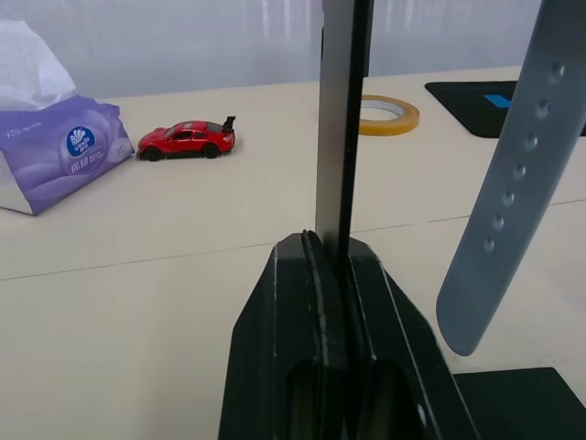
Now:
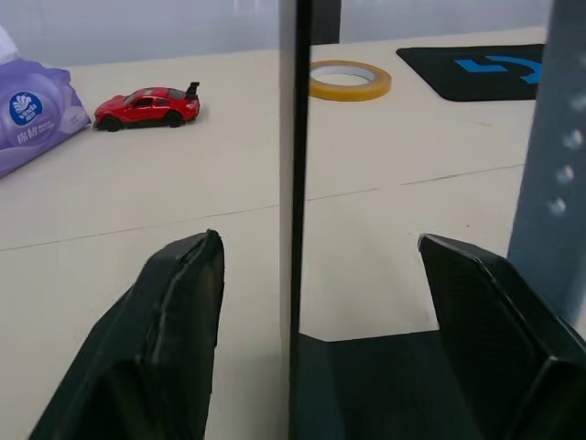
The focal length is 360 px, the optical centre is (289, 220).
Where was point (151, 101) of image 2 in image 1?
[190, 134]
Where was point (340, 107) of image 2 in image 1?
[369, 142]
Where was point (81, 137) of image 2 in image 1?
[125, 166]
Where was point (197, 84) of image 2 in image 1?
[233, 118]
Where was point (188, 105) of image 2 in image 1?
[224, 138]
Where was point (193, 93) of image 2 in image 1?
[230, 127]
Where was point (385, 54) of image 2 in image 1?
[413, 89]
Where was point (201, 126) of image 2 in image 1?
[237, 157]
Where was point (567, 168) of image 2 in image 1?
moved
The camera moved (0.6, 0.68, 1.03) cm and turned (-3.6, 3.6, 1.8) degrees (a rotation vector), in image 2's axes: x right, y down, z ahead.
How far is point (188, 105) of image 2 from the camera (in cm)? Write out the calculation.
In image 1: (224, 138)
Lens distortion: small
With the camera's turn undone = (224, 138) rotated by (3.6, -3.6, -1.8) degrees = (196, 115)
Parallax in y = 115 - 105 = 10 px
Pixels from centre = 115 - 220 = -105 px
Depth = (focal length * move down - pixels from centre * move ahead) / parallax = (360 * 0.68 - (-105) * 1.03) / 10 = (244.8 - (-108.15)) / 10 = 352.95 / 10 = 35.3 cm
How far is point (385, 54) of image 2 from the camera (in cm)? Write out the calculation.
In image 1: (413, 89)
Lens distortion: small
With the camera's turn undone = (413, 89) rotated by (3.6, -3.6, -1.8) degrees = (386, 62)
Parallax in y = 62 - 54 = 8 px, too small to triangulate
Depth by eye ~ 53.1 cm
